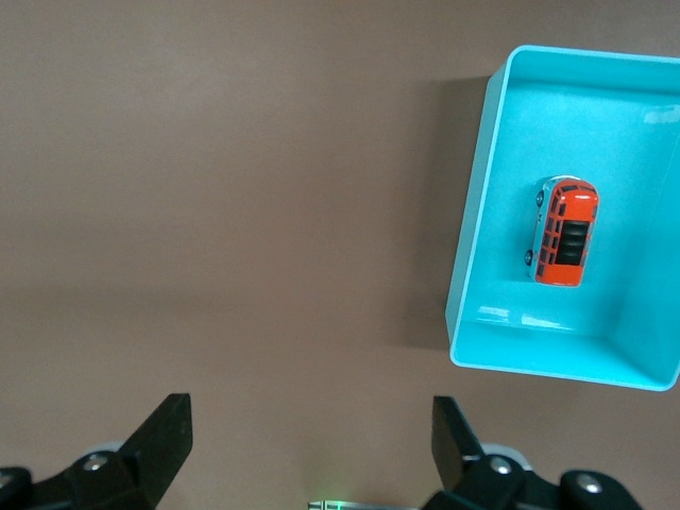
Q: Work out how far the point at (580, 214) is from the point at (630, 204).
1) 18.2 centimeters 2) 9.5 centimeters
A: 2
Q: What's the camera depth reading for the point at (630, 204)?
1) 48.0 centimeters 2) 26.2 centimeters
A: 1
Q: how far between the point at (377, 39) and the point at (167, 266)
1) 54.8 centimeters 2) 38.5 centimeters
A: 2
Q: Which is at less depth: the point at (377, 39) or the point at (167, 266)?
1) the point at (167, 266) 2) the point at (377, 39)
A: 2
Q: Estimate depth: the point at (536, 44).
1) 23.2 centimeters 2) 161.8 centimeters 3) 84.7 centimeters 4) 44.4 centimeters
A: 4
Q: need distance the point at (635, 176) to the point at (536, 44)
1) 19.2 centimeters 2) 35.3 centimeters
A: 1
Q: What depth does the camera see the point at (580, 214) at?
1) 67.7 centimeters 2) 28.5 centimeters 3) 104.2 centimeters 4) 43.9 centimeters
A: 4
